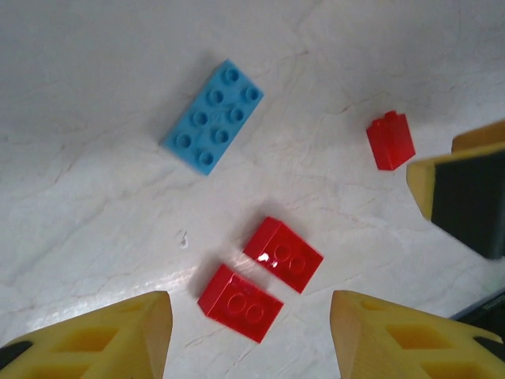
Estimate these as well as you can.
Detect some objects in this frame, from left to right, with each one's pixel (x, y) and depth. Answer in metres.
- blue toy brick: [201, 136]; 0.178 m
- red toy brick: [229, 299]; 0.196 m
- red toy brick: [274, 245]; 0.206 m
- red toy brick: [389, 136]; 0.250 m

